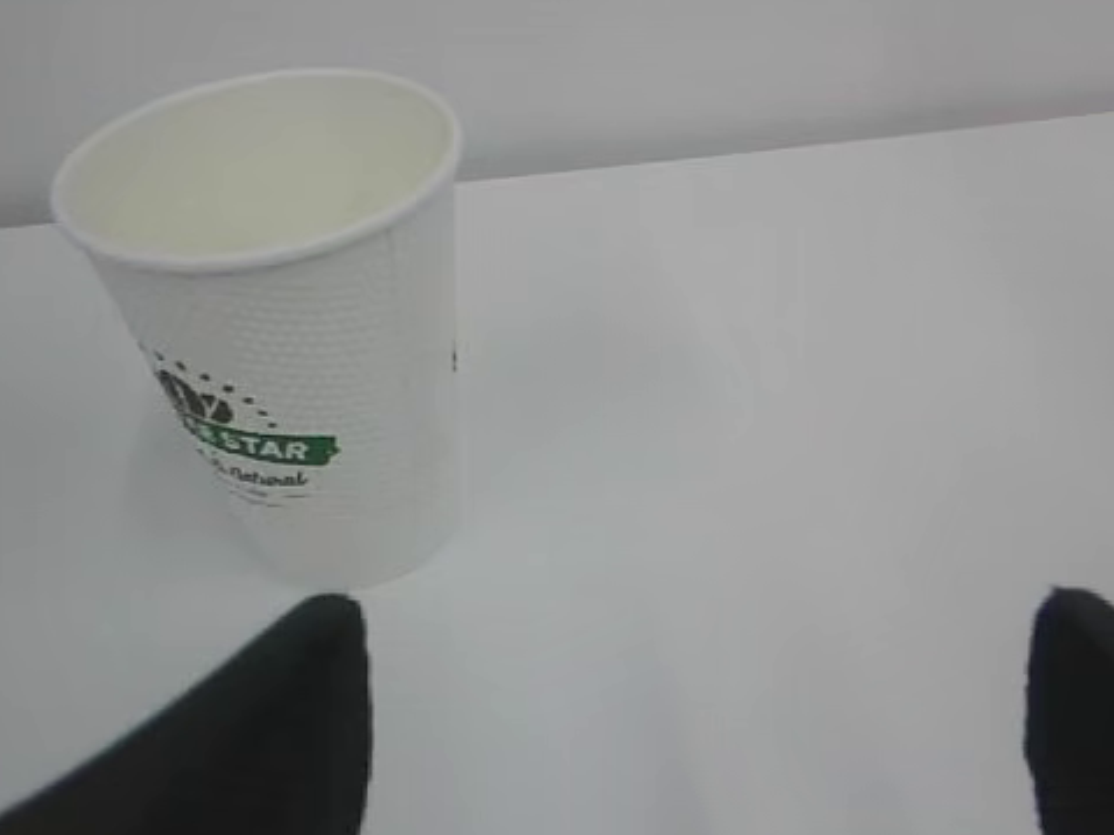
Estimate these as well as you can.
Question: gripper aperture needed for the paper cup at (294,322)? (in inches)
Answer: approx. 2.9 inches

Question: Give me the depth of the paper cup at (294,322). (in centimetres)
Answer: approx. 24.0 centimetres

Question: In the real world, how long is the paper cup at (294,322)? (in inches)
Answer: approx. 4.6 inches

